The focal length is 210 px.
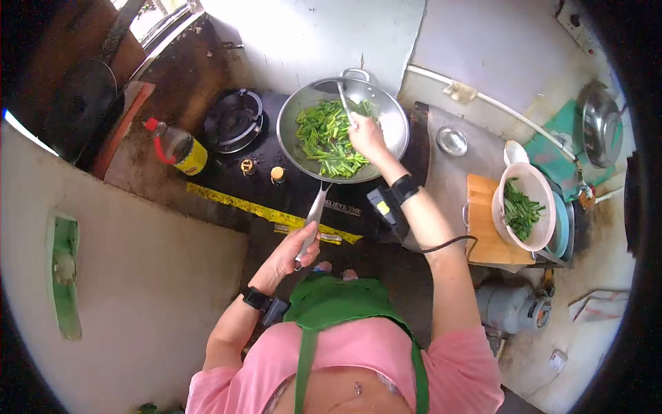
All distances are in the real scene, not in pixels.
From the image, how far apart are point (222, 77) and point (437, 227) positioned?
0.864m

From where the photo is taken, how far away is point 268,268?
39.2 centimetres

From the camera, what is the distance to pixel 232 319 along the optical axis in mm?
333

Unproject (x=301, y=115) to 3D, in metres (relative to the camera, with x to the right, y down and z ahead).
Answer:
(-0.046, -0.265, 0.588)

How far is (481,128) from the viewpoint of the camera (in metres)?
0.620

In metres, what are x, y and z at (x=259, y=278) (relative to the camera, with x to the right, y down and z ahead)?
(-0.111, 0.140, 0.382)

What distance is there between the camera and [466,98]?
0.495 m

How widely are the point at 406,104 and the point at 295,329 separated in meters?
0.778

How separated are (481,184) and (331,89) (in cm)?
57.2

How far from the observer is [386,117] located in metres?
0.553

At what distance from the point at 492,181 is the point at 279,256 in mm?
712

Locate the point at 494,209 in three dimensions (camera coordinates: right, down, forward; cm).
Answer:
(52.1, 1.3, 46.2)

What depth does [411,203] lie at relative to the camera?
31.8 centimetres

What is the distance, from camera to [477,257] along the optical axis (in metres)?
0.497

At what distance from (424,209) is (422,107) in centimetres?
54.2

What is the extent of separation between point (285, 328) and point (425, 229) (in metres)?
0.259

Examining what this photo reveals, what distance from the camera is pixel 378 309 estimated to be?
491mm

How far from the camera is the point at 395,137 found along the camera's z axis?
0.541 meters
